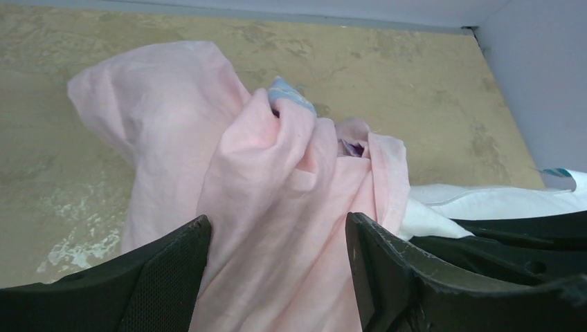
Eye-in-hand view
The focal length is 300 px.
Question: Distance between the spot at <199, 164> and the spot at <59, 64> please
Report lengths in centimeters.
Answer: Approx. 35.6 cm

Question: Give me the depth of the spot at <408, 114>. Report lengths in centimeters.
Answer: Approx. 58.9 cm

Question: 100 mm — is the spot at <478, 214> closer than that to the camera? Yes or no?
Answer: No

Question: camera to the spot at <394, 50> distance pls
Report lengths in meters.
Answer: Approx. 0.637 m

